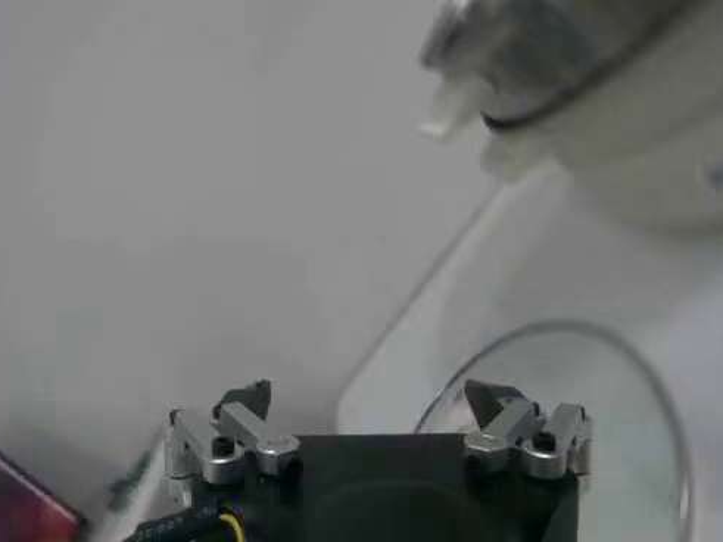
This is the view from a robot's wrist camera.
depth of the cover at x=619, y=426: 321 millimetres
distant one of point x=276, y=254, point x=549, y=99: point x=276, y=254
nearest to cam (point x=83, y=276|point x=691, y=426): point x=691, y=426
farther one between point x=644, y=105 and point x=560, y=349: point x=560, y=349
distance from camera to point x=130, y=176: 644 millimetres
